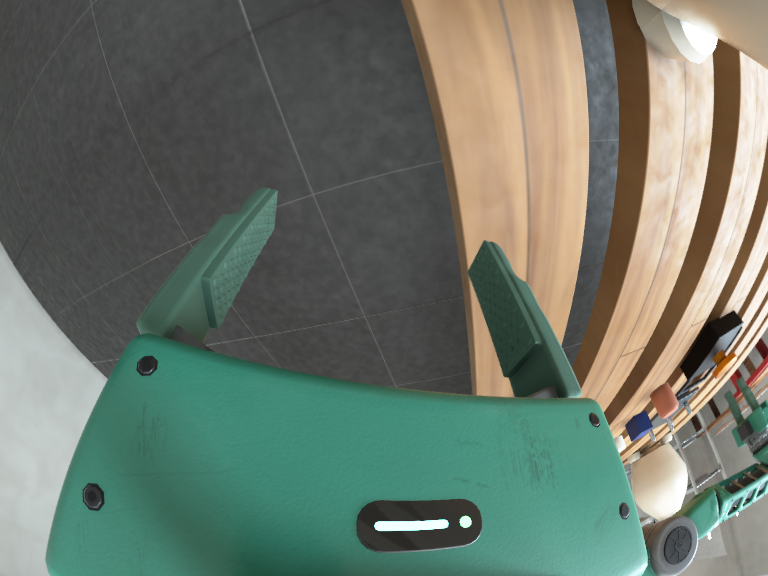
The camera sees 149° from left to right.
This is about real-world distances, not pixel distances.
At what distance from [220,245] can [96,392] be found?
3.30 meters

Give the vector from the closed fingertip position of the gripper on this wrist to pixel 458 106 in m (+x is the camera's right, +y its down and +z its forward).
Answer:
(0.056, -0.105, 0.039)

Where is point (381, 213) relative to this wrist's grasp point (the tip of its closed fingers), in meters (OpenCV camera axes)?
(-0.007, -0.232, 0.864)

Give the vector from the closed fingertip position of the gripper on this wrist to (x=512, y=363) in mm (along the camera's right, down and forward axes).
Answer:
(50, 56, -41)

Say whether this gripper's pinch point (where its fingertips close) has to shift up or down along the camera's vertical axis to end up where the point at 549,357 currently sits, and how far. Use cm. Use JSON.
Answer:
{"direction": "down", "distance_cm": 5.1}

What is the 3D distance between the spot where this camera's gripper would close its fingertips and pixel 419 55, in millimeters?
168

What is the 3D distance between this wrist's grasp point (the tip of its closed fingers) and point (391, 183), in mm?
855

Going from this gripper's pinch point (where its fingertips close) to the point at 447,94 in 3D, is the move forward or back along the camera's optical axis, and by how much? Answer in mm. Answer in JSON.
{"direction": "forward", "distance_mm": 34}

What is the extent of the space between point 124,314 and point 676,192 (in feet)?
7.41

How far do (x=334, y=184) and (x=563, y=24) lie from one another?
34.35 inches

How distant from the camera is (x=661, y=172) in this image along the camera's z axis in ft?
0.64

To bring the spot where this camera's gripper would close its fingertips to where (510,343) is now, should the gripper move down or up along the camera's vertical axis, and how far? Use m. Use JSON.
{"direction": "down", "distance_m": 0.049}

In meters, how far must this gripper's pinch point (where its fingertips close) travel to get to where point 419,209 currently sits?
0.90

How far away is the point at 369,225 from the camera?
103.6cm

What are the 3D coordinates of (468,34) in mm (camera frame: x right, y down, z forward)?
(59, -177, 147)

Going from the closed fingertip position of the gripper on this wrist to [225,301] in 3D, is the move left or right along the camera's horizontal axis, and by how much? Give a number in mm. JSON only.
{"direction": "left", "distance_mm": 52}

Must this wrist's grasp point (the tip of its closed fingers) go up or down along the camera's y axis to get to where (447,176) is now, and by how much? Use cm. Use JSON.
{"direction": "up", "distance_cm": 7.4}

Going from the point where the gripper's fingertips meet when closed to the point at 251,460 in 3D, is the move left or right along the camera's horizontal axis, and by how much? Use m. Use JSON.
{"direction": "left", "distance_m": 0.017}

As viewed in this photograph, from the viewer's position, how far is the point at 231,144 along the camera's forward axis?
0.82 meters

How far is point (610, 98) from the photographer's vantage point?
2.228 ft
